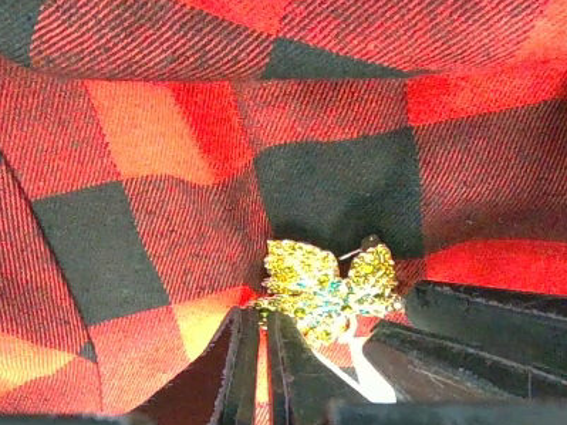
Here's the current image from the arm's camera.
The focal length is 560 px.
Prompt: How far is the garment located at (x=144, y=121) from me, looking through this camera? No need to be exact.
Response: 0.12 m

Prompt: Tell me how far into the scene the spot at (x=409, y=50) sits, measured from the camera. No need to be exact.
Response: 0.09 m

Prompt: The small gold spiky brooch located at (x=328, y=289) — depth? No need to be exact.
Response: 0.14 m

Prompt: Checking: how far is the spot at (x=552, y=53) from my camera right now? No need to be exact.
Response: 0.09 m

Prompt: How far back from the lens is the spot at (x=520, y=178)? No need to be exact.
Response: 0.13 m

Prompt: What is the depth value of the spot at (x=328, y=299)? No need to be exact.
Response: 0.15 m

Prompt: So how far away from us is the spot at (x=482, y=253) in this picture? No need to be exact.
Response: 0.14 m

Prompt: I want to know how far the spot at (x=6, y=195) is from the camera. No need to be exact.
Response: 0.13 m

